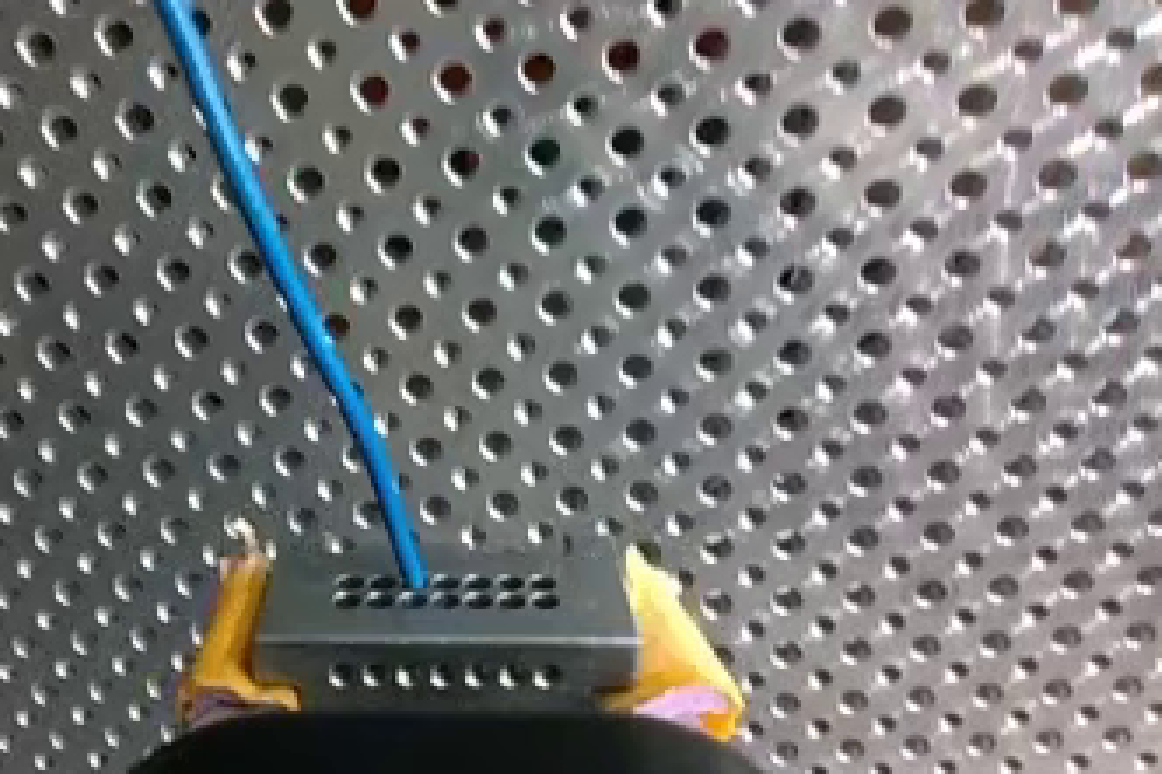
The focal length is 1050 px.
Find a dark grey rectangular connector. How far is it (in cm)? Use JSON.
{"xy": [516, 635], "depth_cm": 11.2}
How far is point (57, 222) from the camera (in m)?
0.278
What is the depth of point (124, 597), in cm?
33.5
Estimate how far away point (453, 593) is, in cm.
11.8
